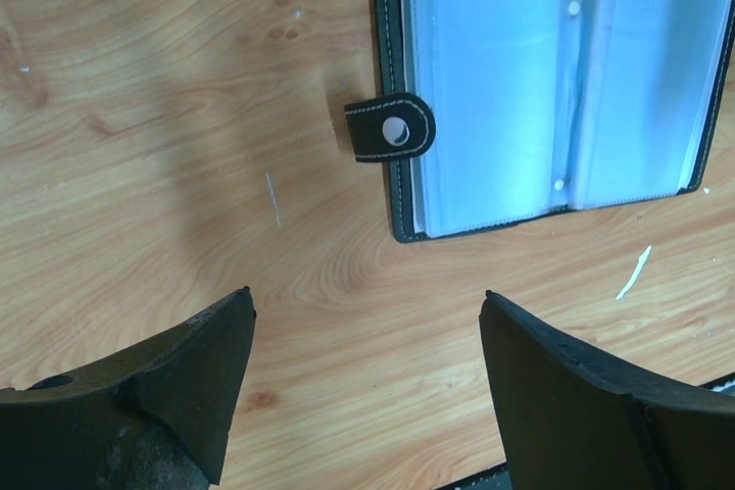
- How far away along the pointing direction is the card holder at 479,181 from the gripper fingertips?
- 5.8 centimeters.
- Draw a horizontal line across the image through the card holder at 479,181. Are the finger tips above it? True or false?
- False.
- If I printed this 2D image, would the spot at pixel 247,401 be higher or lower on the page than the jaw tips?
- Lower.
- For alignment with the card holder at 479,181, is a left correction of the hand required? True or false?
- False.
